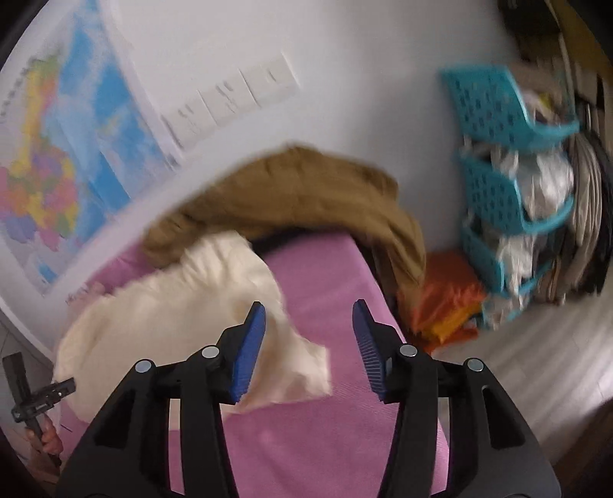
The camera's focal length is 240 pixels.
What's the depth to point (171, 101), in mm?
356 millimeters
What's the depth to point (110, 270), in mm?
521 millimeters
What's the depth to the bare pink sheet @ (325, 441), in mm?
124 millimeters
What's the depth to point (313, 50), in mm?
340 millimeters
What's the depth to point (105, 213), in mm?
448 millimeters
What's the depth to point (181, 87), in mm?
344 millimeters
